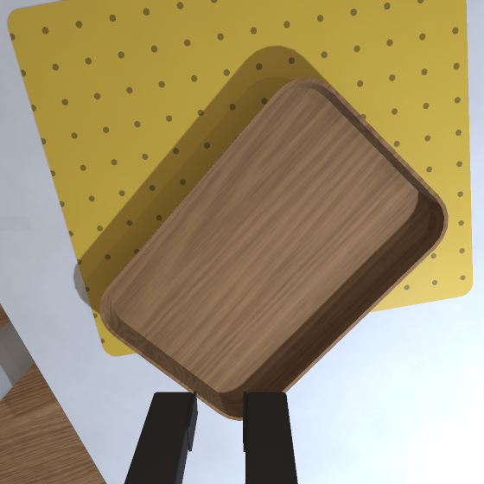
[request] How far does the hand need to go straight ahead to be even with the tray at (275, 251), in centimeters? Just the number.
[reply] 17.8
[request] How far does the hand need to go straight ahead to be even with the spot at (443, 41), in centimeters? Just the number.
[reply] 20.0
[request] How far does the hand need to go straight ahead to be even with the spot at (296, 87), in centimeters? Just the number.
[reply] 18.9
